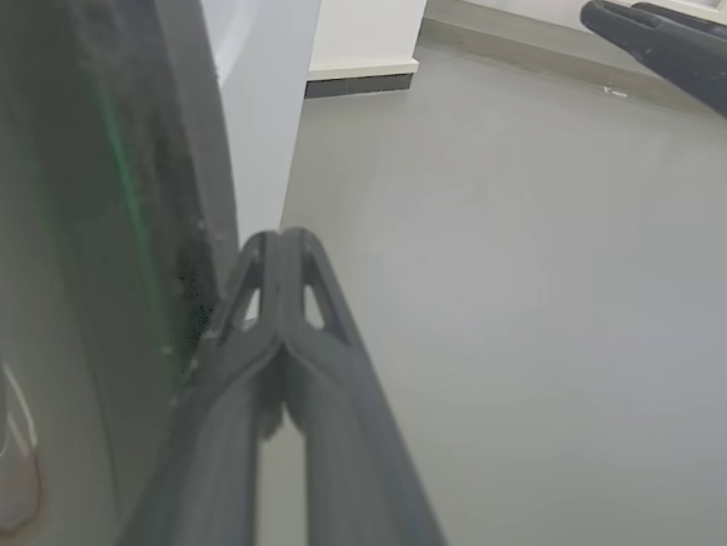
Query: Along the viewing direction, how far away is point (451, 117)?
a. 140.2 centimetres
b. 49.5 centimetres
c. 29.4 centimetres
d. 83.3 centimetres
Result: a
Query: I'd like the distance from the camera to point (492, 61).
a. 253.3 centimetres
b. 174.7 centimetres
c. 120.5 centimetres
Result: b
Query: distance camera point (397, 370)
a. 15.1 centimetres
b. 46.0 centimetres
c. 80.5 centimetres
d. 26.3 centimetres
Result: c
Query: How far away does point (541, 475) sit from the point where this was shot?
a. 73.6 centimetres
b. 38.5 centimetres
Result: a
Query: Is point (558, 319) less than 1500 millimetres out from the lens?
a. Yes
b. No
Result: a
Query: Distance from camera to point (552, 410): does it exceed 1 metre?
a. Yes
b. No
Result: b
